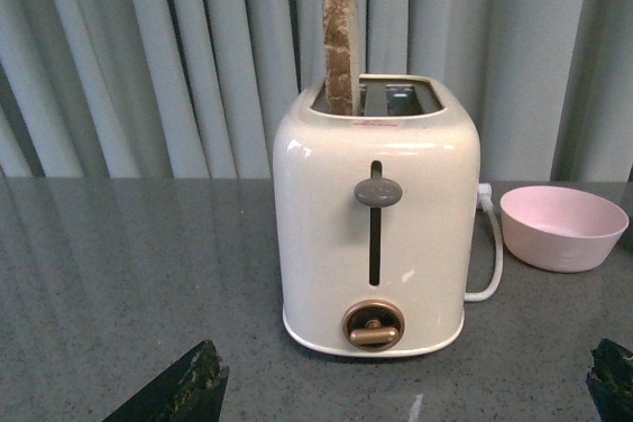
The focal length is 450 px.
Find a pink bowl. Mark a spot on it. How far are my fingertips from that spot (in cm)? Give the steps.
Where the fingertips would meet: pixel (398, 346), depth ~ 10.2 cm
Pink bowl: pixel (557, 240), depth ~ 38.9 cm
Ahead = object depth - fingertip depth = 38.9 - 10.2 = 28.7 cm
Right of the fingertips ~ 16.4 cm
Down from the fingertips ~ -3.1 cm
Total distance = sqrt(ahead**2 + right**2 + down**2) = sqrt(28.7**2 + 16.4**2 + (-3.1)**2) = 33.2 cm
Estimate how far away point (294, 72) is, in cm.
55.5
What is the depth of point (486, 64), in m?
0.576
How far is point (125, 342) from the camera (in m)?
0.330
